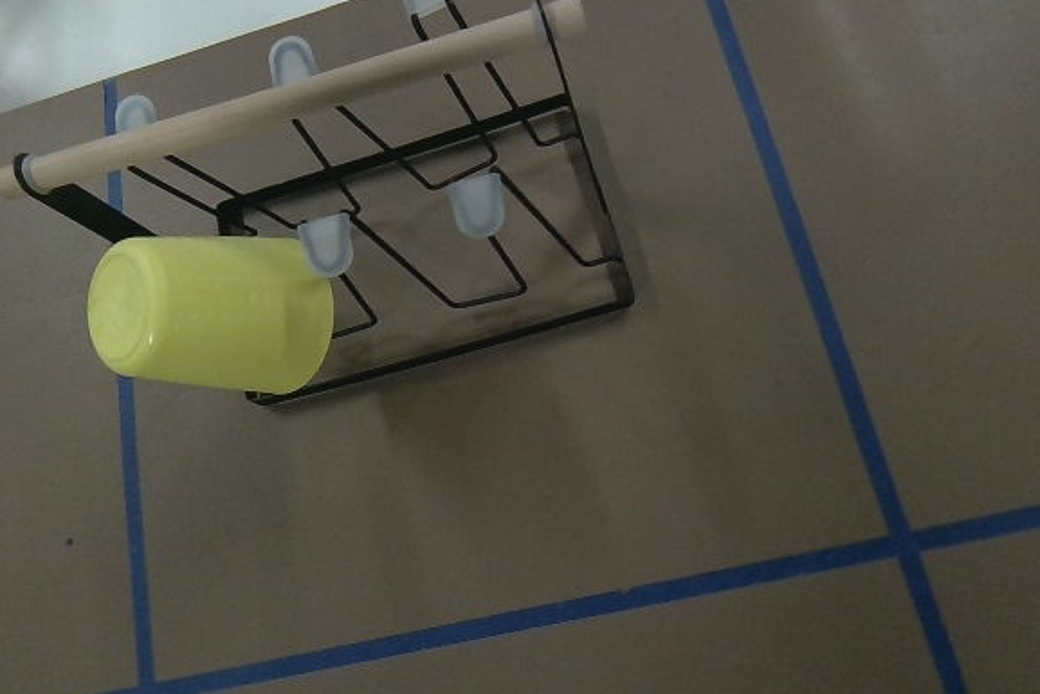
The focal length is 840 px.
Prompt: Quick question, how long is the yellow-green cup (millimetres)? Leave out the unit.
Response: 101

Prompt: How far is the yellow-green cup from where the picture was taken (millimetres)? Leave out the unit.
Response: 344

Prompt: need width of the yellow-green cup
(in millimetres) Leave out the unit.
Response: 64

